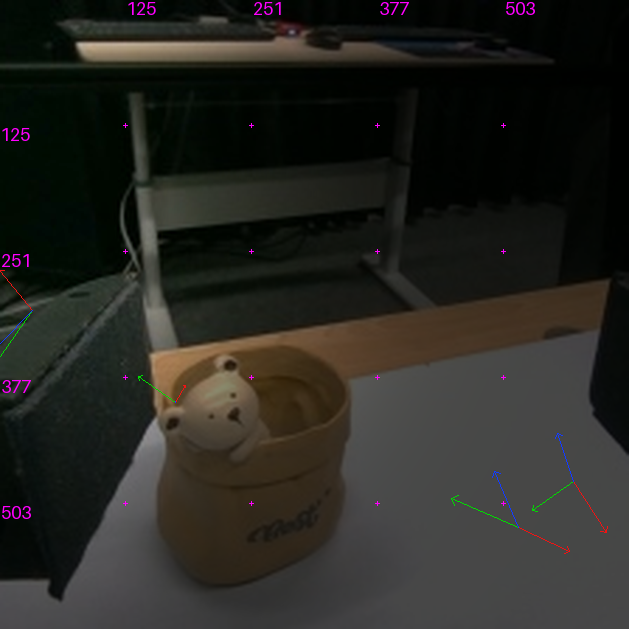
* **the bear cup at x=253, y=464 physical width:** 7cm
